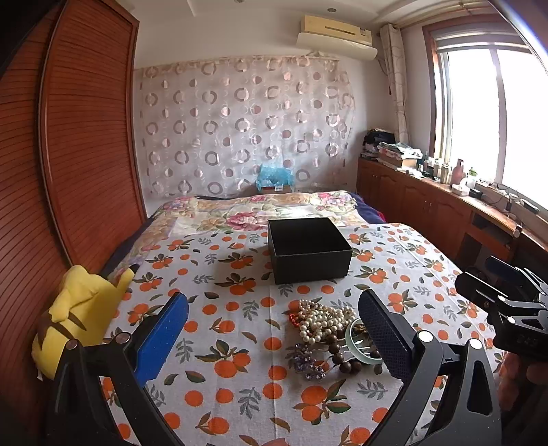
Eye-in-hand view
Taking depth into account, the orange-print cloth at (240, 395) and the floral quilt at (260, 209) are 125 centimeters apart.
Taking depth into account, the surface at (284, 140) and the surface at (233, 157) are 56 centimeters apart.
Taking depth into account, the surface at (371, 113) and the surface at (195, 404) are 266 centimeters apart.
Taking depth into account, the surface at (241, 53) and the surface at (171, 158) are 133 centimeters apart.
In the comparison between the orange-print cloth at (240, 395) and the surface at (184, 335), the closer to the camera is the orange-print cloth at (240, 395).
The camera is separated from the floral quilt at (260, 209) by 138 centimeters.
